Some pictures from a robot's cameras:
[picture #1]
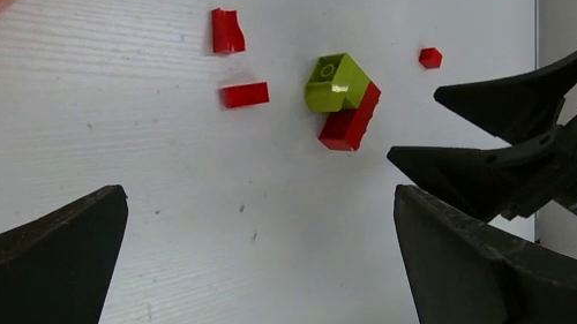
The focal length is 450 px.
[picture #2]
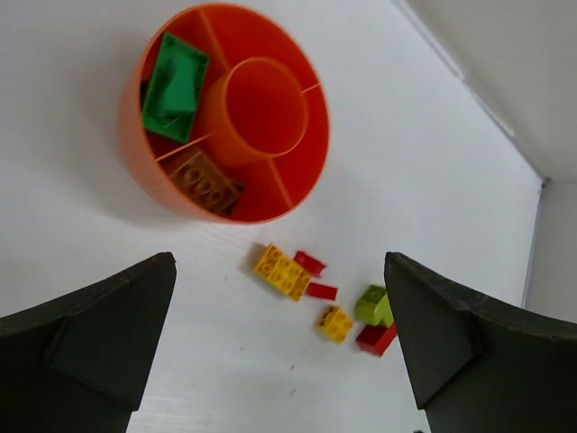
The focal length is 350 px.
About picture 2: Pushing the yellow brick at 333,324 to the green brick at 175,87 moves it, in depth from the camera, closer
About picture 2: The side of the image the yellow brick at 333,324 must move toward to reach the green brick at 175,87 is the left.
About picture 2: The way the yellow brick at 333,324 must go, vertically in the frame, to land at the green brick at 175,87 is up.
